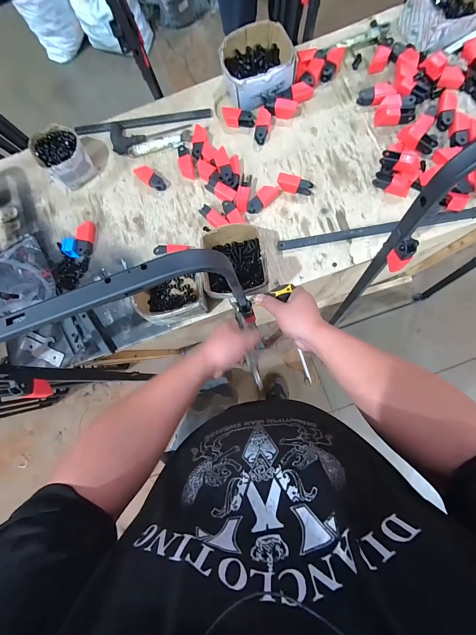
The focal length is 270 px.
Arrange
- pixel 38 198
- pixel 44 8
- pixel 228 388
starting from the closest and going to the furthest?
pixel 38 198
pixel 228 388
pixel 44 8

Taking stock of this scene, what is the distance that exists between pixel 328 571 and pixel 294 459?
94 mm

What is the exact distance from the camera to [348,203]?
67.6 cm

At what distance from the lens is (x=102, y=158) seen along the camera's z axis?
747 mm

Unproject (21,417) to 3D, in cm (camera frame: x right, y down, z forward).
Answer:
(-110.5, 50.8, 140.0)

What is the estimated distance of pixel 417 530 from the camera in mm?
197

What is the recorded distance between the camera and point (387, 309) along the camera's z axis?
1.383m

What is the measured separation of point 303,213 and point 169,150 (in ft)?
1.290

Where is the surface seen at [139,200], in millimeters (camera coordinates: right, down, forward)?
(-259, -307, 721)

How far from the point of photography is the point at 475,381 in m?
1.414

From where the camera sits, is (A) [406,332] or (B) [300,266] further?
(A) [406,332]

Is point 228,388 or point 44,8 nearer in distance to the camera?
point 228,388

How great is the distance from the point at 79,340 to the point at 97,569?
1.859ft

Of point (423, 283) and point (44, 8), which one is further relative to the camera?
point (44, 8)

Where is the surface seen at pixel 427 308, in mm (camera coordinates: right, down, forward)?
(914, -43, 1324)

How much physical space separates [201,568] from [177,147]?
2.686 feet

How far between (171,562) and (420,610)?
0.157 m

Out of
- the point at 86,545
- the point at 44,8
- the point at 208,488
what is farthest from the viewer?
the point at 44,8

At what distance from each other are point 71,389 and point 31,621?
149.2cm

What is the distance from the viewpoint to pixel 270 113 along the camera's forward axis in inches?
28.03

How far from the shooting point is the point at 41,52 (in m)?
1.792

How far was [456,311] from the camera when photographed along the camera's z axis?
1.401 m

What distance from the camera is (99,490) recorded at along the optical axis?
11.57 inches
